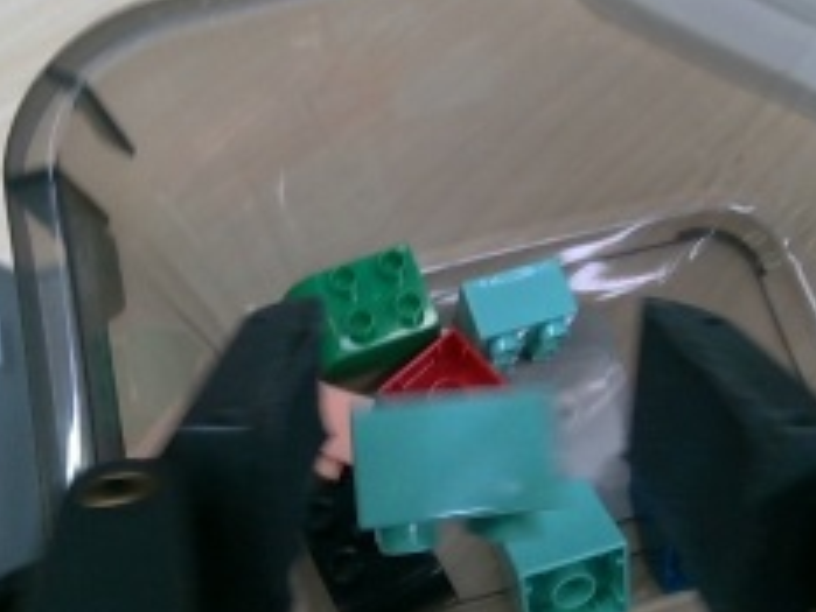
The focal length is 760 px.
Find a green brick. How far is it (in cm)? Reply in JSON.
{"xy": [369, 302], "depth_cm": 24.3}
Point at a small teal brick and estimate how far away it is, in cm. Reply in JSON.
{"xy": [516, 312], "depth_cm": 23.3}
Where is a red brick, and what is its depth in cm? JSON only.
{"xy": [439, 368], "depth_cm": 23.5}
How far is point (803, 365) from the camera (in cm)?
26.3
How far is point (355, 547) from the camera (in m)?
0.227
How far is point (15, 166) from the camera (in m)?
0.141
